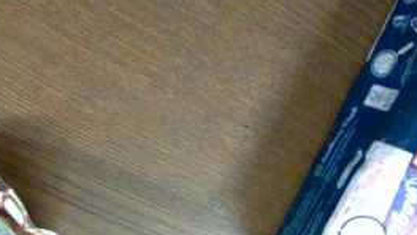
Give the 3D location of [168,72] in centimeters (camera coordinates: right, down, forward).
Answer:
(-2.5, -2.8, 31.8)

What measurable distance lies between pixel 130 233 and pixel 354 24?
0.198 metres

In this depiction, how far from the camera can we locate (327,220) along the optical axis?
0.312 metres

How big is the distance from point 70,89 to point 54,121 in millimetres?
22

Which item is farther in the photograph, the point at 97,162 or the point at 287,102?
the point at 287,102

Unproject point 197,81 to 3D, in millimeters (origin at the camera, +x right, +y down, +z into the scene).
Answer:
(-8, -22, 324)

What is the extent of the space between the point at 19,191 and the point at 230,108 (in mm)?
141

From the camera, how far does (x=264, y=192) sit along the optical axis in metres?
0.351

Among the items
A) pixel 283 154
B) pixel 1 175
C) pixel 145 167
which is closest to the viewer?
pixel 1 175

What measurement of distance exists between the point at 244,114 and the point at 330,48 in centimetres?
7.1

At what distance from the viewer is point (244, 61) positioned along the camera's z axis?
331 mm

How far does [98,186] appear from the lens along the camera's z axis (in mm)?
317

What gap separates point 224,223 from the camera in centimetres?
34.6

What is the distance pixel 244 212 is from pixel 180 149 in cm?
6.2

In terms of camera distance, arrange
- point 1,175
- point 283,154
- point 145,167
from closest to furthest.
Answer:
point 1,175 < point 145,167 < point 283,154

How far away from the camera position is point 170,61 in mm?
317

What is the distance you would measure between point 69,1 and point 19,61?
0.046 meters

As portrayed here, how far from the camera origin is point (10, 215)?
0.278 metres

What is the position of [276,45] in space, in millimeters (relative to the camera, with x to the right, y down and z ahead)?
(42, -46, 336)

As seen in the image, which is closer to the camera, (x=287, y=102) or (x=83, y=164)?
(x=83, y=164)

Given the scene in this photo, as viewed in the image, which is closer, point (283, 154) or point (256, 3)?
point (256, 3)

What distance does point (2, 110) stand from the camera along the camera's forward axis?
0.292 metres

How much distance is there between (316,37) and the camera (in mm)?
343
